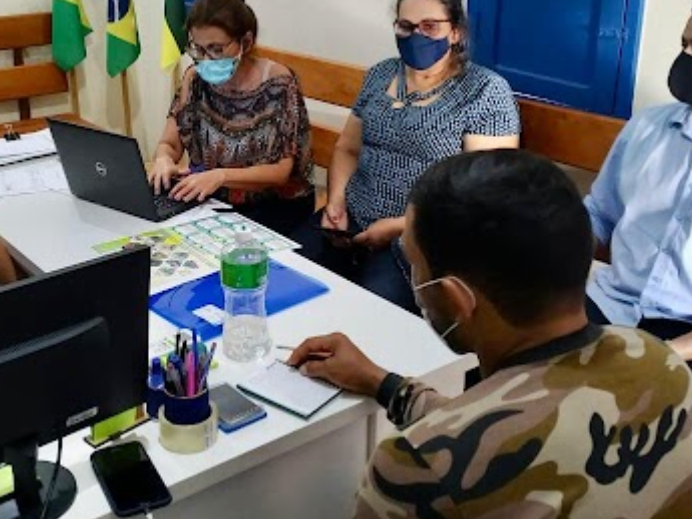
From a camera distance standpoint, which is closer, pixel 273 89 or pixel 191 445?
pixel 191 445

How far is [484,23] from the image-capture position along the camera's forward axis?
2.70 m

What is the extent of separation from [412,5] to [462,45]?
0.19 meters

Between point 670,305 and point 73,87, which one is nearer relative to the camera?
point 670,305

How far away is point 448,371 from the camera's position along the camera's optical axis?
1.64 m

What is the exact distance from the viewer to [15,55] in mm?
4105

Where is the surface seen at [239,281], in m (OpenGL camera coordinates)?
(-0.19, -0.04, -1.59)

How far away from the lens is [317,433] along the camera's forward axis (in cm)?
144

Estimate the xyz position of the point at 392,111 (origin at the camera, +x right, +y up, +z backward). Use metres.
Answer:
(0.13, 0.42, -2.54)

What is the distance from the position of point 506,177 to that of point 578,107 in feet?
5.32

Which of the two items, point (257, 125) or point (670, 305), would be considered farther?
point (257, 125)

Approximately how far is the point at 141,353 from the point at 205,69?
4.58 feet

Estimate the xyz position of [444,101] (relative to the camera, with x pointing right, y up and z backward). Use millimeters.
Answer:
(266, 433, -2457)

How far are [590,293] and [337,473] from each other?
93 cm

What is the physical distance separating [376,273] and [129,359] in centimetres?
127

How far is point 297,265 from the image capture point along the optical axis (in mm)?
1976

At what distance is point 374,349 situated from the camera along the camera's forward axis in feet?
5.43

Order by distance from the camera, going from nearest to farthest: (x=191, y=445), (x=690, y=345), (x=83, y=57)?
(x=191, y=445) < (x=690, y=345) < (x=83, y=57)

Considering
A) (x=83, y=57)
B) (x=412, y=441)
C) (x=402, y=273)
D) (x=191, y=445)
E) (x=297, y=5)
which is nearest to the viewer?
(x=412, y=441)

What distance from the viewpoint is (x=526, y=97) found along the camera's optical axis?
2.67 metres

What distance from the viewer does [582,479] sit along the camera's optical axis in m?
0.93

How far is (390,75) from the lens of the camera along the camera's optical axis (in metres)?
2.60

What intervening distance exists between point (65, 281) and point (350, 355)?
1.80ft
